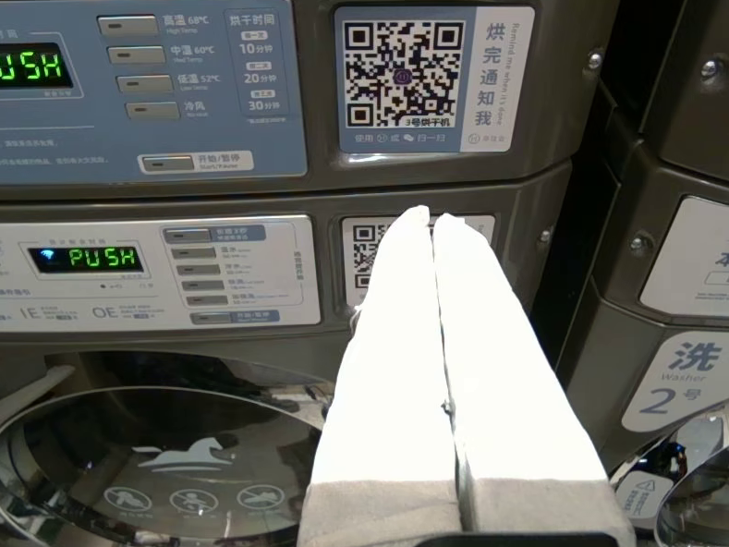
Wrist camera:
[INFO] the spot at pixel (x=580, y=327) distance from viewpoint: 20.7 in
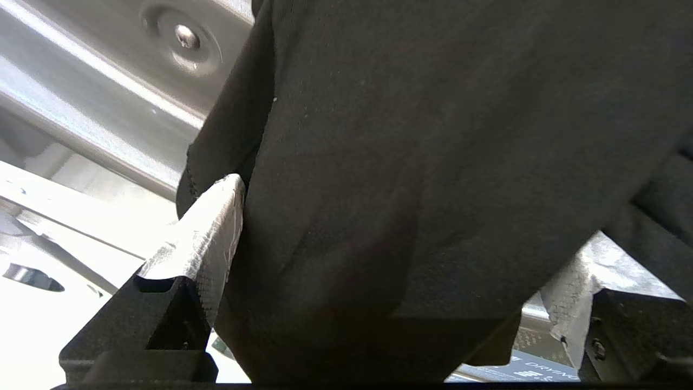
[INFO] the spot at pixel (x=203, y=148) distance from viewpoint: 4.6 in
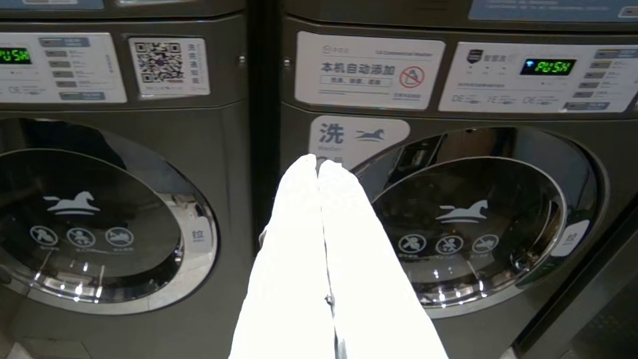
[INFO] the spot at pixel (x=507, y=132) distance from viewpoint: 27.9 in
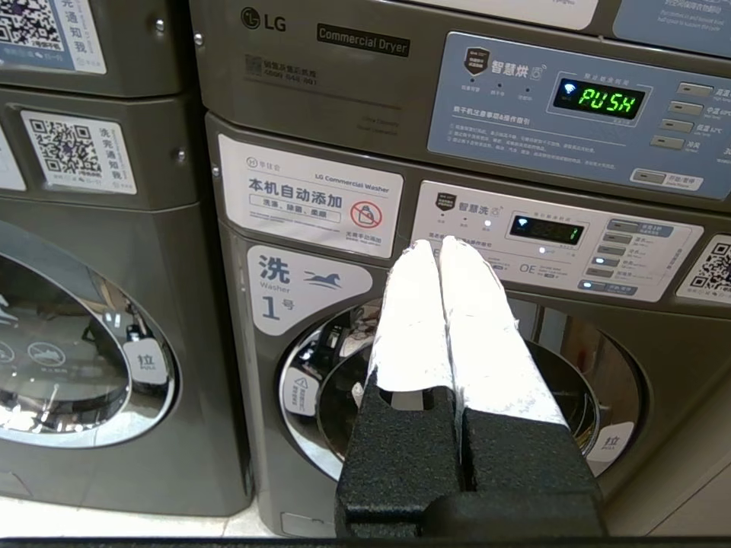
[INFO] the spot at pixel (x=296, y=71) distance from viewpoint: 17.0 in
